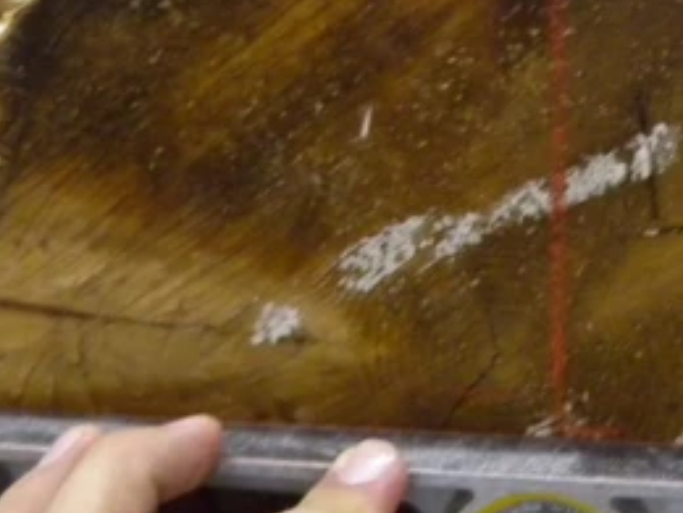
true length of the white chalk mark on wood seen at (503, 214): 0.100 m.
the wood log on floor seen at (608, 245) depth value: 0.577 m.
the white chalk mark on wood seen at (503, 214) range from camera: 0.576 m.
